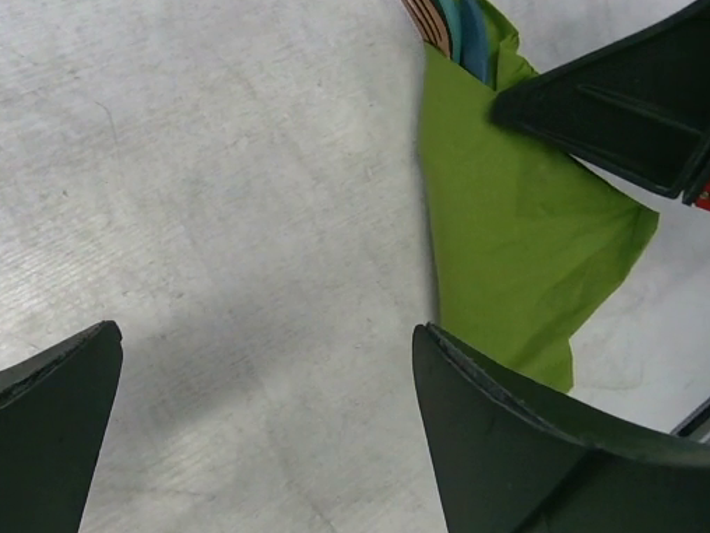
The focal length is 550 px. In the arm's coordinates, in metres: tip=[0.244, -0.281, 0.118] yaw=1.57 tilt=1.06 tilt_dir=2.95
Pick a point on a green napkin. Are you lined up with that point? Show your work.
Green napkin: pixel (535, 239)
Spot straight below the gripper: (206, 339)
Gap right in the picture ≈ 0.141 m
Gap up in the picture ≈ 0.045 m
Picture right, in the arm's axes = (cos(yaw), sin(yaw)) = (cos(1.57), sin(1.57)) = (0.001, 1.000)
Picture up, in the arm's axes = (-sin(yaw), cos(yaw)) = (-1.000, 0.001)
Move = gap right × picture right + gap up × picture up = 0.141 × (0.001, 1.000) + 0.045 × (-1.000, 0.001) = (-0.045, 0.141) m
Target = tip + move = (0.244, -0.281) + (-0.045, 0.141) = (0.199, -0.140) m
Distance to move = √((-0.045)² + 0.141²) = 0.148 m
Lined up (within 0.02 m)? 0.148 ≥ 0.02, so no
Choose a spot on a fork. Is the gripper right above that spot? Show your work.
Fork: pixel (426, 20)
Spot straight below the gripper: (206, 339)
Gap right in the picture ≈ 0.094 m
Gap up in the picture ≈ 0.150 m
Picture right, in the arm's axes = (cos(yaw), sin(yaw)) = (cos(1.57), sin(1.57)) = (0.001, 1.000)
Picture up, in the arm's axes = (-sin(yaw), cos(yaw)) = (-1.000, 0.001)
Move = gap right × picture right + gap up × picture up = 0.094 × (0.001, 1.000) + 0.150 × (-1.000, 0.001) = (-0.150, 0.094) m
Target = tip + move = (0.244, -0.281) + (-0.150, 0.094) = (0.094, -0.187) m
Distance to move = √((-0.150)² + 0.094²) = 0.177 m
Lined up (within 0.02 m)? 0.177 ≥ 0.02, so no
